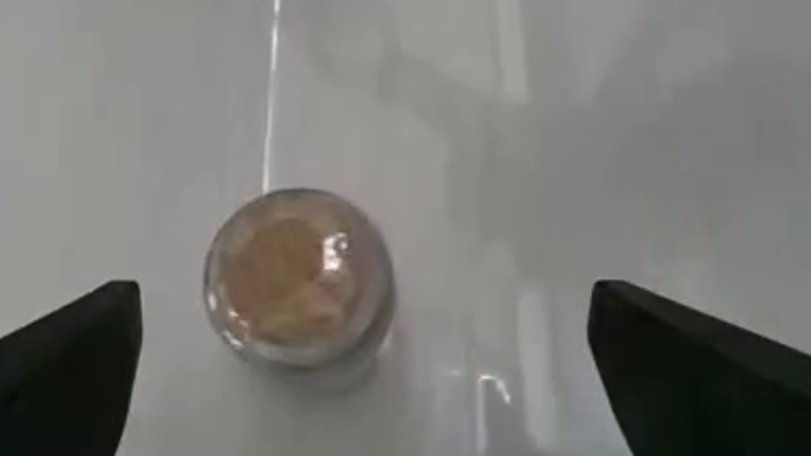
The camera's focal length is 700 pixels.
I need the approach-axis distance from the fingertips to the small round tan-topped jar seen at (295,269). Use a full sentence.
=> The approach depth from the fingertips to the small round tan-topped jar seen at (295,269) is about 0.023 metres.
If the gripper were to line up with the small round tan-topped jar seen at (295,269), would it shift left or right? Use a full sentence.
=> In this image, the small round tan-topped jar seen at (295,269) sits on the gripper's left.
